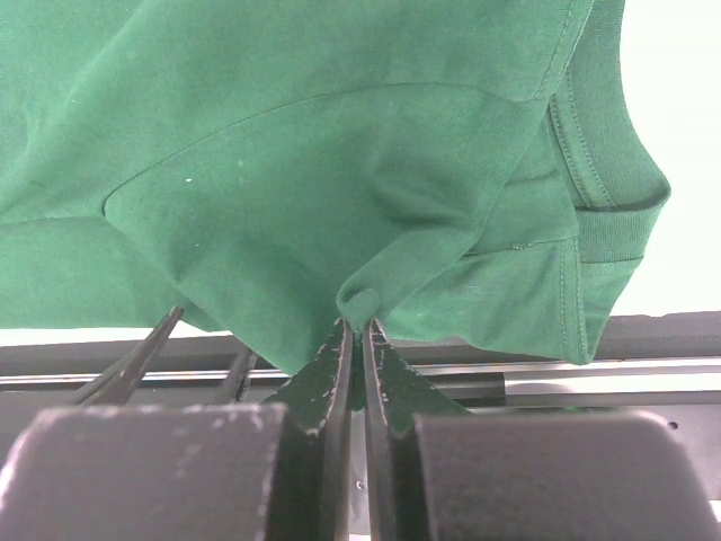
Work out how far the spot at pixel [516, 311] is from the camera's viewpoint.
I'd estimate 0.194 metres.

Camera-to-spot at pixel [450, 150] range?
Around 0.175 metres.

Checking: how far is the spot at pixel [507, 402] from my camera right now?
Roughly 0.253 metres from the viewpoint.

